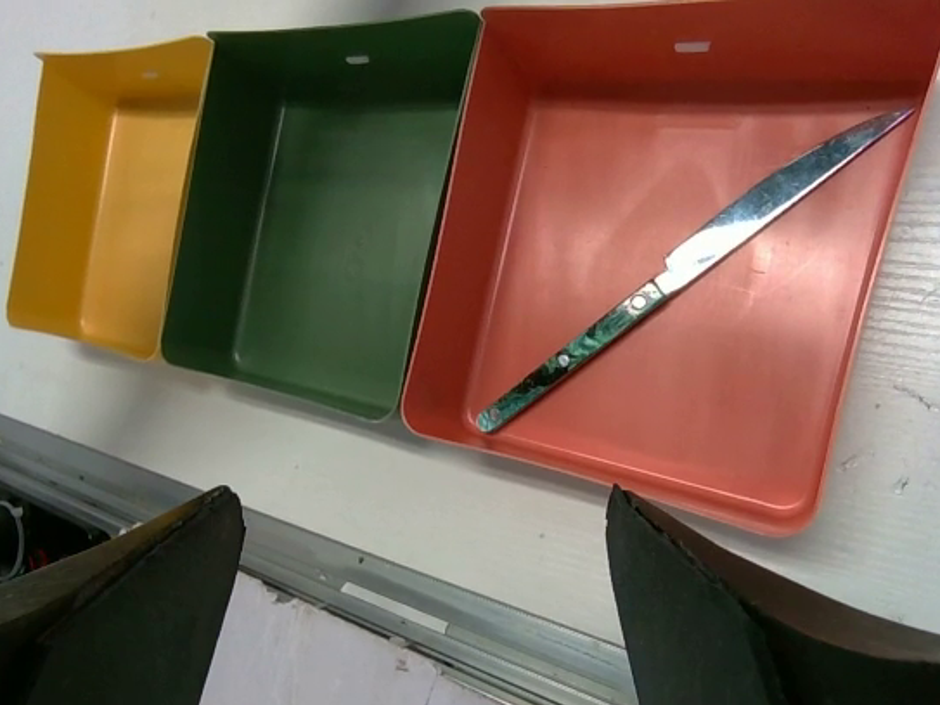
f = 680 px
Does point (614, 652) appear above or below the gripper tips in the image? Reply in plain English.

In the image, point (614, 652) is below the gripper tips.

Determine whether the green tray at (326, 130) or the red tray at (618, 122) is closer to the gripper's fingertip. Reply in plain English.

Between the green tray at (326, 130) and the red tray at (618, 122), the closer to the fingers is the red tray.

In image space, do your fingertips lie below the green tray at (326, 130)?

Yes.

